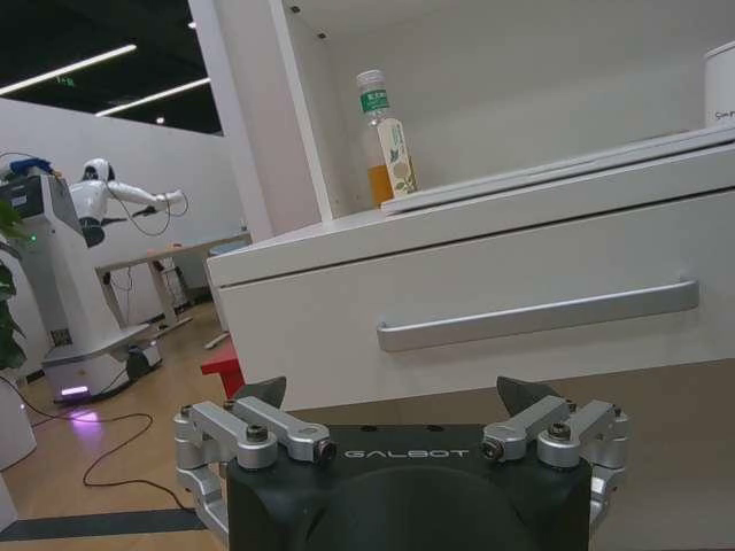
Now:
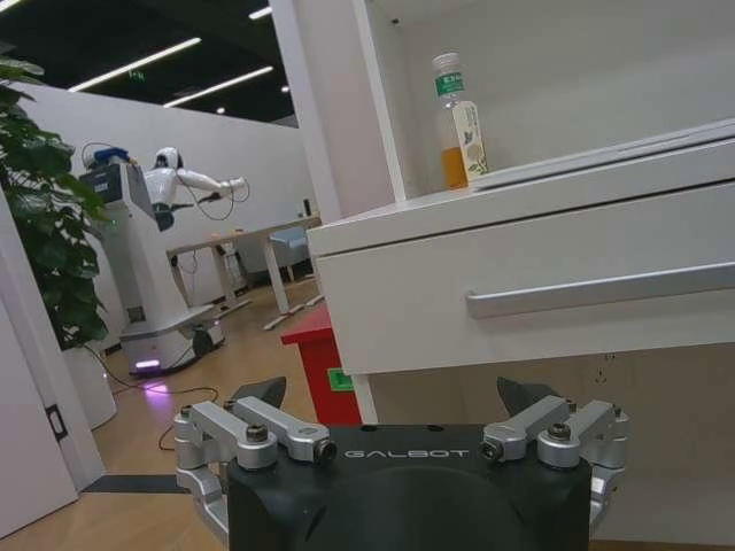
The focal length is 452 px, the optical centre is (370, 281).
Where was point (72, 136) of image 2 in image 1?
out of view
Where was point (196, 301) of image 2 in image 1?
[132, 320]
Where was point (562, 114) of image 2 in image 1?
[488, 132]
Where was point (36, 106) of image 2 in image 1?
out of view
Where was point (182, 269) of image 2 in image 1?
[115, 286]
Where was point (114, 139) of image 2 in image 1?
[35, 149]
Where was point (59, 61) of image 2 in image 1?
out of view
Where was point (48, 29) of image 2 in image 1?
out of view
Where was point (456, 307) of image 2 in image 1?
[368, 339]
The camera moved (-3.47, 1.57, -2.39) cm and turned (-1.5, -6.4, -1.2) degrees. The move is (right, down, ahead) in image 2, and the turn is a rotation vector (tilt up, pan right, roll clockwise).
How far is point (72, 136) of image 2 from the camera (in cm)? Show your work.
Match in image 1: out of view, so can't triangulate
Depth ≈ 361.0 cm
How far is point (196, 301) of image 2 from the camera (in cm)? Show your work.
Match in image 1: (132, 320)
Lens distortion: small
Without the rotation = (132, 320) rotated by (1.5, 6.4, 1.2) degrees = (193, 302)
Disparity in x = 193 − 196 = -3 px, too small to triangulate
Depth ≈ 451.8 cm
